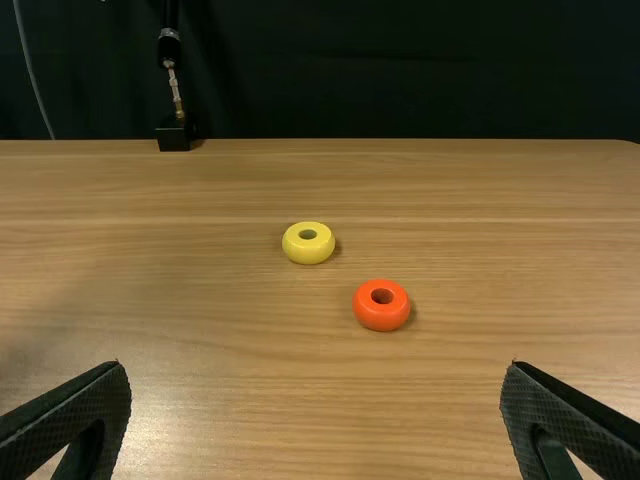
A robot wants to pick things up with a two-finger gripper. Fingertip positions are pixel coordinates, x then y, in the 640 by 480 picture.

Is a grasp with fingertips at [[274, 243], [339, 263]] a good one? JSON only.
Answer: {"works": true}

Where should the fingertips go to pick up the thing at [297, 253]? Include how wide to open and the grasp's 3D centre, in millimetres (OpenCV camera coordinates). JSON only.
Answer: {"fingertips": [[271, 250], [344, 248]], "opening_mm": 69, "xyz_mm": [-5, 7, 366]}

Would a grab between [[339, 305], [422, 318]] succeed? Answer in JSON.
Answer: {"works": true}

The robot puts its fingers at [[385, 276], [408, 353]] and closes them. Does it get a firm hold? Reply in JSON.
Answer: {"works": true}

